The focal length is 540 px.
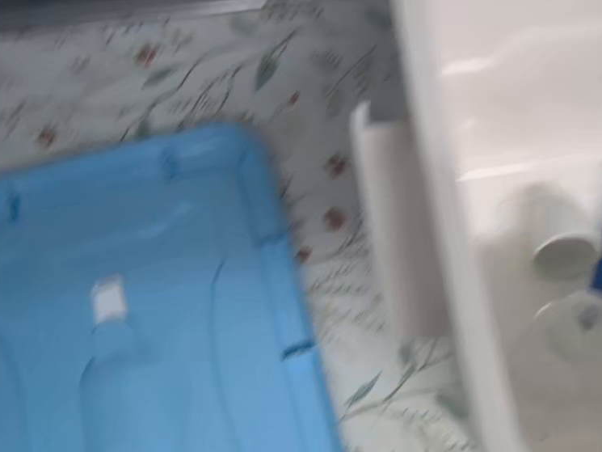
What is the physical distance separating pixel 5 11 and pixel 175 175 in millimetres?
217

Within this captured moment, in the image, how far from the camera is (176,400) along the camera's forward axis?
34.9cm

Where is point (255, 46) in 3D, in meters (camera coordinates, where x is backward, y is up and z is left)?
(-0.454, 0.130, 0.031)

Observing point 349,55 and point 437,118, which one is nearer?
point 437,118

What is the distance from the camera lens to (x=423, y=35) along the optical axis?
0.232 meters

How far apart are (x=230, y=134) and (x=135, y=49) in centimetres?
11.4

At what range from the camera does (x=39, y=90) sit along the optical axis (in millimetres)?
461

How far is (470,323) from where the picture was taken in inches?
7.06

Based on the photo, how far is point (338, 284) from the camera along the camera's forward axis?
370 millimetres

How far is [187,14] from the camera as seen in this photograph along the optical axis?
18.63 inches

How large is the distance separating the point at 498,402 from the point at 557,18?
21.4 cm

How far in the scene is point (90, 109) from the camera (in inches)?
17.67

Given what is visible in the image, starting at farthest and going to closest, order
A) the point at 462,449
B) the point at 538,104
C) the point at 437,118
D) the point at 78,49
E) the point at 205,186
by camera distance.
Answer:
the point at 78,49
the point at 205,186
the point at 538,104
the point at 462,449
the point at 437,118

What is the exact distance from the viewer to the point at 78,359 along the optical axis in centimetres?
36.9

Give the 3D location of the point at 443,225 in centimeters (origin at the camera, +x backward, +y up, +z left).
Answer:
(-19.5, 0.0, -5.3)

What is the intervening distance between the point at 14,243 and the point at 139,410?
0.469 feet

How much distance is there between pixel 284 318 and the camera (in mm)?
360

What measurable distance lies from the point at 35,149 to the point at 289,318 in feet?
0.742

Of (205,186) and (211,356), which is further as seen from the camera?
(205,186)

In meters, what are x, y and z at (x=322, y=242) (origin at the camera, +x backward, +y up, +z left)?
(-0.383, -0.012, -0.018)

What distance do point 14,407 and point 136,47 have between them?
26.1cm

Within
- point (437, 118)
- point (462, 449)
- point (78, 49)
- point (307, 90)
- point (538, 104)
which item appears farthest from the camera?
point (78, 49)

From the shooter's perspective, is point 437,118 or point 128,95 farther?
point 128,95
